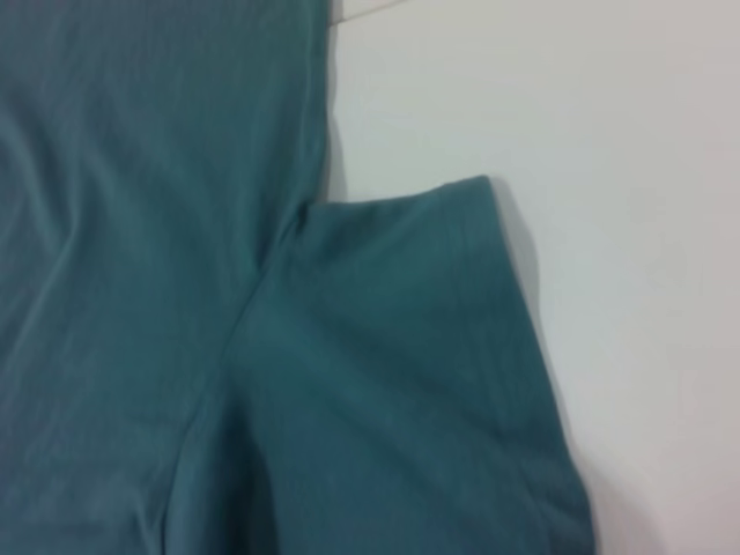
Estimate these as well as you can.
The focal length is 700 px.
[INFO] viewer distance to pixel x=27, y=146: 39.4 centimetres
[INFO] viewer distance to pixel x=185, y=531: 24.2 centimetres
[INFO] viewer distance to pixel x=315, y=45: 34.8 centimetres
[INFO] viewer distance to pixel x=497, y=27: 31.1 centimetres
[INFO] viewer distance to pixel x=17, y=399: 30.3 centimetres
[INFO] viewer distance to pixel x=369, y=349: 25.6 centimetres
